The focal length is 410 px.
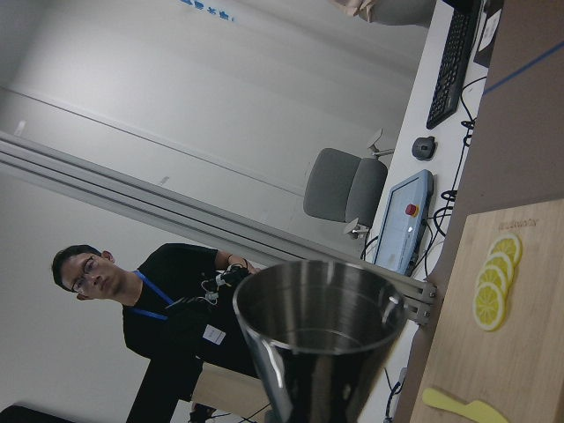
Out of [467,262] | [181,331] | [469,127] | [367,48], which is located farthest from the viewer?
[367,48]

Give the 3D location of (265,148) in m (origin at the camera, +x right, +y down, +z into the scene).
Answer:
(-0.112, -0.437, 2.734)

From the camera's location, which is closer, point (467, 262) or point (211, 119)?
point (467, 262)

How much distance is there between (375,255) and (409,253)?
0.685 feet

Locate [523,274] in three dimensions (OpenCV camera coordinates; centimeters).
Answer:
(28.4, 7.1, 48.1)

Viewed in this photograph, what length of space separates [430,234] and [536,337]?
57.5cm

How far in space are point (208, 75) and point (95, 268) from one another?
5.480 feet

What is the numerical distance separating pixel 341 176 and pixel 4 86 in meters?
2.174

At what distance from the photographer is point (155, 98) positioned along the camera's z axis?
267.9 cm

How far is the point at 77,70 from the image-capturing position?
103.70 inches

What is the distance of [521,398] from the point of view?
422 millimetres

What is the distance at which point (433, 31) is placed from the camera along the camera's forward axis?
1.509 m

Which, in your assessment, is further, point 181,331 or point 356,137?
point 356,137

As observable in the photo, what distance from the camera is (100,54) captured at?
2.666 meters

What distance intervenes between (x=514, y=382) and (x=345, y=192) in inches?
77.35

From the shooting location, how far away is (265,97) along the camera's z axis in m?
2.784

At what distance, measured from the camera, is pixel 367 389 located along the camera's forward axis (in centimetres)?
19.2

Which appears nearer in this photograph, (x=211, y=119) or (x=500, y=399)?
(x=500, y=399)

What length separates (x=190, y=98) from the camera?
271.2 centimetres

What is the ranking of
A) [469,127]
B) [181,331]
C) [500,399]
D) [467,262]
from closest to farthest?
[500,399] < [467,262] < [469,127] < [181,331]

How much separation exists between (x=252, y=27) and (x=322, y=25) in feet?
1.534

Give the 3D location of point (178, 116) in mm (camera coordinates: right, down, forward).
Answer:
(-681, -636, 2685)

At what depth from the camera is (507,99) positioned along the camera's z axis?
2.228 ft
